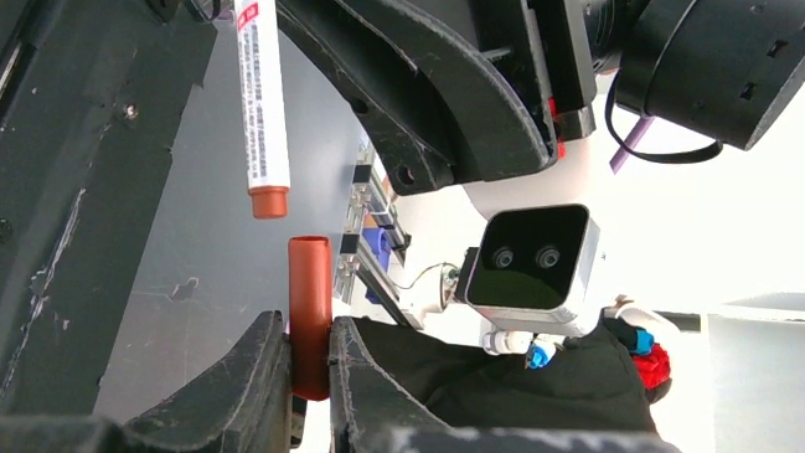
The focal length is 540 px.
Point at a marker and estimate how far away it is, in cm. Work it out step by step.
Position in the image: (269, 179)
Edges: (241, 89), (282, 86)
Span in the image = √((282 - 241)² + (89 - 86)²) = 41 px
Real span ≈ 1.0 cm
Depth = focal length × real span / span in the image = 540 × 1.0 / 41 = 13.2 cm
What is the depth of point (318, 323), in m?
0.14
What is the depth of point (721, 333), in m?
2.24
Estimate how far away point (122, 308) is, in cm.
38.8
